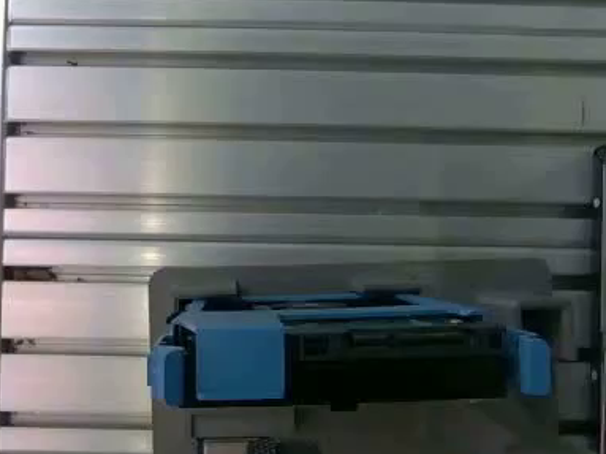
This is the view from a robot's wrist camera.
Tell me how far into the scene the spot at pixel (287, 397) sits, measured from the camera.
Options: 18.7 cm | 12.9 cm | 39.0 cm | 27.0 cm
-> 18.7 cm
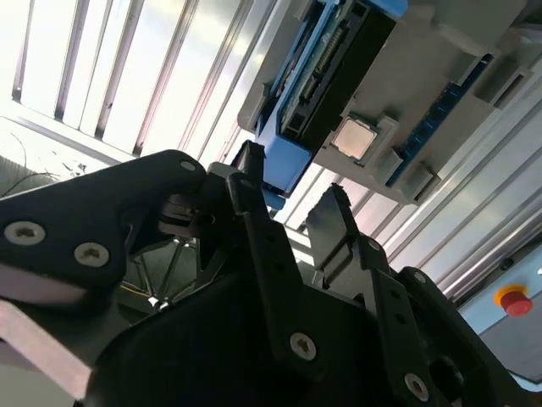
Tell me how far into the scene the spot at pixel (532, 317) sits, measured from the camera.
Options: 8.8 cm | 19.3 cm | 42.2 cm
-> 42.2 cm
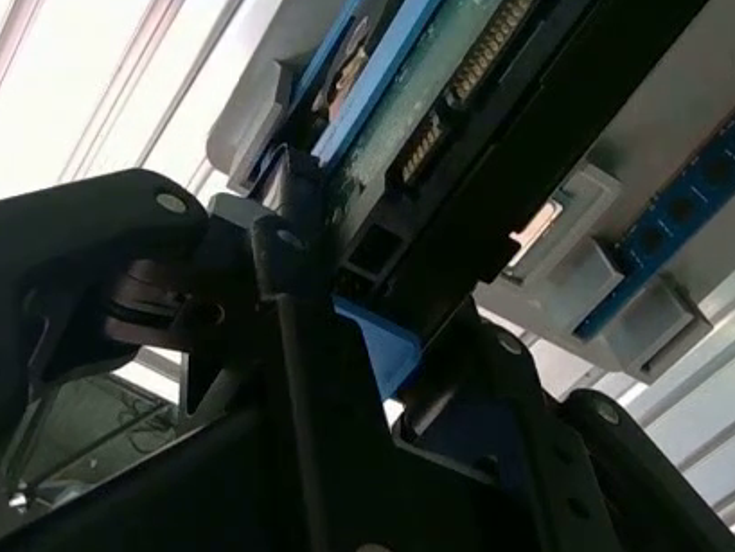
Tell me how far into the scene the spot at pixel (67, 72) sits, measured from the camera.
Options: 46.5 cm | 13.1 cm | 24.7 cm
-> 24.7 cm
